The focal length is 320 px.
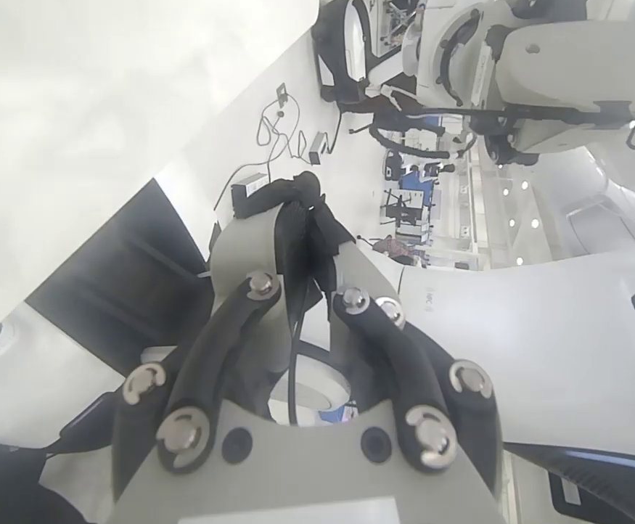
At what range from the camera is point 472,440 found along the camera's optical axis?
0.226 feet

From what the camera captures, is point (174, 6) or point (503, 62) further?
point (174, 6)

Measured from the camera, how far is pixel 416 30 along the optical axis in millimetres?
293

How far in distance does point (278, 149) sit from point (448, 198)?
4278 millimetres

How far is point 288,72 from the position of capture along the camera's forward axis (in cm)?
177.4

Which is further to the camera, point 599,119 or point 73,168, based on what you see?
point 73,168

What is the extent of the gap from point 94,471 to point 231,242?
4.043 ft

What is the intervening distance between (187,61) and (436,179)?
17.834 feet

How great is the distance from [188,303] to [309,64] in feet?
6.309

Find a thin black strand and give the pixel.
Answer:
(295, 327)

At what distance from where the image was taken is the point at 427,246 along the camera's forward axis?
5111 millimetres

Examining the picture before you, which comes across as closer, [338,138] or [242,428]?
[242,428]

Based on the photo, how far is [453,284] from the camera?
45.6cm

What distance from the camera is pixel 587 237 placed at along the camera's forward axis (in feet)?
1.654

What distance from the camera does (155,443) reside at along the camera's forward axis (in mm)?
70

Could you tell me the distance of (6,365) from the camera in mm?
504

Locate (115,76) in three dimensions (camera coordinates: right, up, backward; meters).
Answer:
(-0.160, 0.148, -0.235)

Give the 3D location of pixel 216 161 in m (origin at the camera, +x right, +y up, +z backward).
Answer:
(-0.442, 0.446, -1.351)
